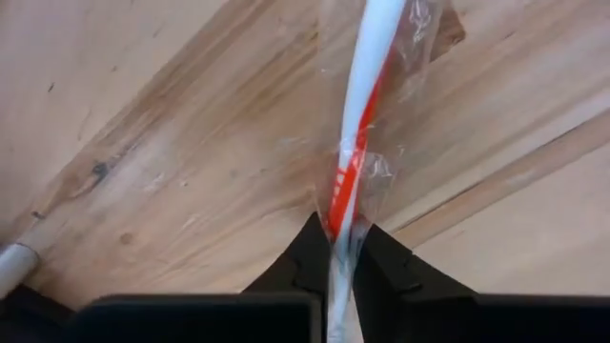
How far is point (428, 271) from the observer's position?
2.52 inches

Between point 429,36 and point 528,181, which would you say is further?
point 528,181

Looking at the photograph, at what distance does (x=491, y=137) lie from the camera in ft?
0.274

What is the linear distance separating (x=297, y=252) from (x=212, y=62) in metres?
0.050

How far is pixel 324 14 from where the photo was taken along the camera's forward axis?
68 mm

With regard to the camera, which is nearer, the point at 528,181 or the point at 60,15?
the point at 60,15

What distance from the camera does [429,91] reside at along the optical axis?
7.8 cm

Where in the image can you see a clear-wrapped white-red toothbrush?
(357,124)

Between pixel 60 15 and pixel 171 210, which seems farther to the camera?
pixel 171 210

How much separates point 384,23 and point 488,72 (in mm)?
29

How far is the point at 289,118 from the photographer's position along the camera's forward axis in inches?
3.23

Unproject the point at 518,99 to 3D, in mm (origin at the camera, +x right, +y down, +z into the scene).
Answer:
(53, -19, 77)

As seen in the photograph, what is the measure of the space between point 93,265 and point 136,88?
80 mm

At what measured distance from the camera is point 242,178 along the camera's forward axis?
93 mm

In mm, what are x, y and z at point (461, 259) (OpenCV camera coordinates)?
(56, 31, 111)

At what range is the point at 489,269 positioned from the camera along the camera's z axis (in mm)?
113

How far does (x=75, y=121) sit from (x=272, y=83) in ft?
0.184

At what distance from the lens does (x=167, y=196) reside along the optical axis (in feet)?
0.321
